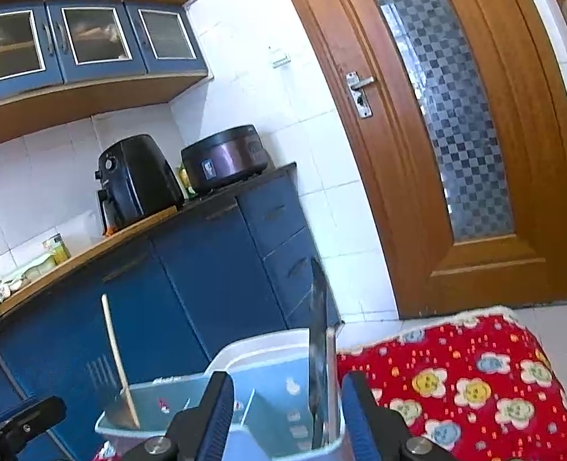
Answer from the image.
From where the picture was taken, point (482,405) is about 258 millimetres away.
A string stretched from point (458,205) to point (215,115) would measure 1118 millimetres.
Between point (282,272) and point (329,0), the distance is 1076 millimetres.
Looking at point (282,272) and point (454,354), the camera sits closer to point (454,354).
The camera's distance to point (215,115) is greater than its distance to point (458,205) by 364 millimetres.
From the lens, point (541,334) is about 981 millimetres away.
